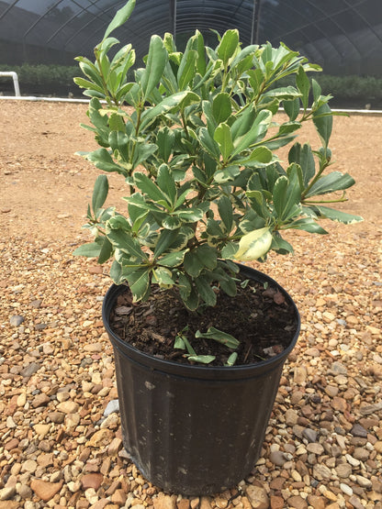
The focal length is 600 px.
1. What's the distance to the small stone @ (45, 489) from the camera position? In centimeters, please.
approx. 98.8 centimeters
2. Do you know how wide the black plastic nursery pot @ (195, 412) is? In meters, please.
approx. 0.227 meters
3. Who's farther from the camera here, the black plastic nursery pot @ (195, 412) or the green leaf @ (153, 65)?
the black plastic nursery pot
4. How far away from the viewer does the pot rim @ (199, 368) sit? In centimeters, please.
approx. 82.0 centimeters
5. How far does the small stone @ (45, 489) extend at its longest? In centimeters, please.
approx. 4.8 centimeters
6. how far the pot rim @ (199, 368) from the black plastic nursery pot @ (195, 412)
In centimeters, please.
approx. 9.5 centimeters
